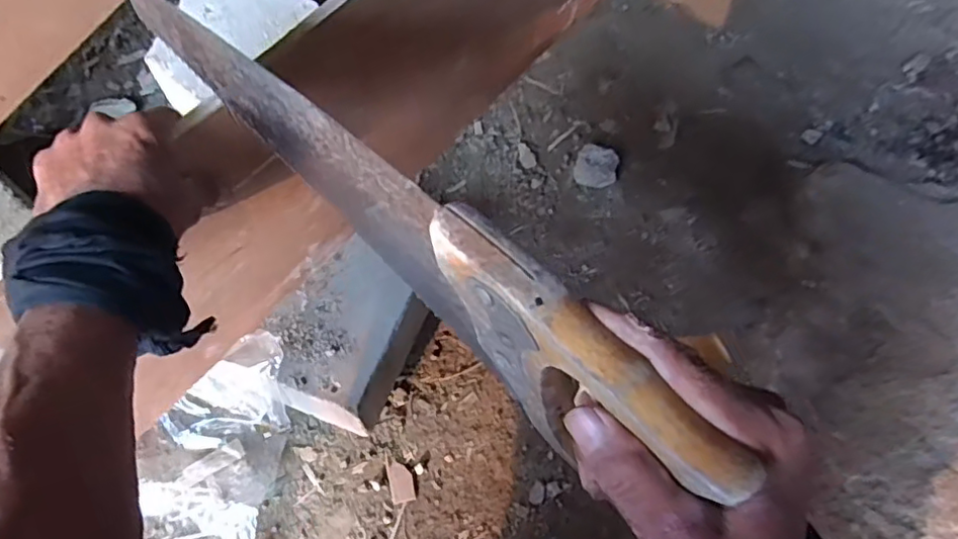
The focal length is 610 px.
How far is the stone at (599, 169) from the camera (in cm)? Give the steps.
Endpoints: (573, 166), (619, 166)
Real size ≈ 5.7 cm
Apparent size = 619 - 573 = 46 px
Depth = focal length × real size / apparent size = 610 × 5.7 / 46 = 75.6 cm
